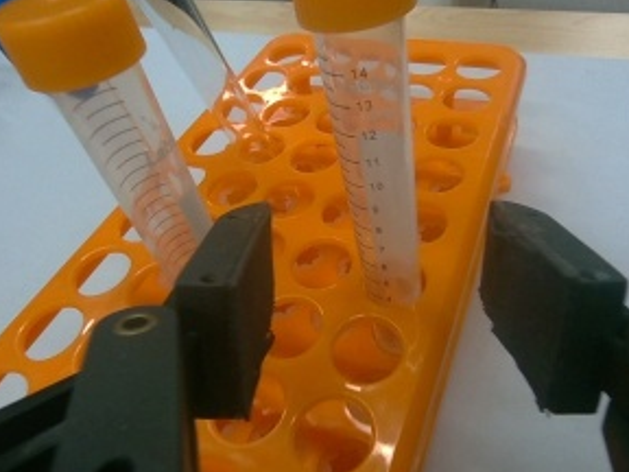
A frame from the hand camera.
<question>What's the depth of the point at (271, 390) in this frame in meters?</question>
<answer>approx. 0.117 m</answer>
<question>What's the depth of the point at (330, 370) in this frame in meters?</question>
<answer>approx. 0.115 m</answer>
<question>What's the depth of the point at (577, 466) in this frame in meters?</question>
<answer>approx. 0.136 m</answer>
